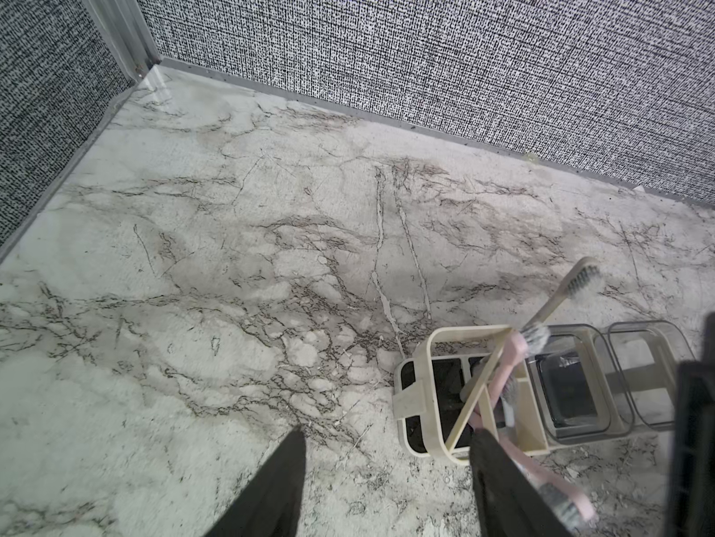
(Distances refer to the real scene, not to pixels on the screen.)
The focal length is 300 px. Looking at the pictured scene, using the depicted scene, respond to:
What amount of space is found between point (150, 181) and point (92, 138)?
0.287ft

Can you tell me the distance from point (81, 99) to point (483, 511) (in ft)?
1.904

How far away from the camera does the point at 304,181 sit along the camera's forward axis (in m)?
0.388

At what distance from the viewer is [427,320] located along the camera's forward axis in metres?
0.322

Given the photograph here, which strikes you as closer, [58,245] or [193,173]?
[58,245]

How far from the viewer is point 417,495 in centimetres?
25.2

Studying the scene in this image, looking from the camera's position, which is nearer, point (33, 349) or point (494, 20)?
point (33, 349)

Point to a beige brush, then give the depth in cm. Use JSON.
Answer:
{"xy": [581, 282], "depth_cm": 14.2}

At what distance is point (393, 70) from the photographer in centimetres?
43.6

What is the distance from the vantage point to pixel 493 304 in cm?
33.8

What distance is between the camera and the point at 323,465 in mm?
257

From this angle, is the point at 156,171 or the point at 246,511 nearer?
the point at 246,511

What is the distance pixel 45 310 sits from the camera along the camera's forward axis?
0.292m

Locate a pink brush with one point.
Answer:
(514, 357)

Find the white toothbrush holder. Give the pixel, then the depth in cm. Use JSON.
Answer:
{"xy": [412, 400], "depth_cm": 21.8}

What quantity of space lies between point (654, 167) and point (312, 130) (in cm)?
55.6

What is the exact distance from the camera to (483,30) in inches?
14.85

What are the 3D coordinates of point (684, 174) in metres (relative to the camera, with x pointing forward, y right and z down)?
(0.457, 0.549, -0.148)

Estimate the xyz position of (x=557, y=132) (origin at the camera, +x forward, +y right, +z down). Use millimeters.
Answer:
(452, 319, -203)

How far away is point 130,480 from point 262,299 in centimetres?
16.2
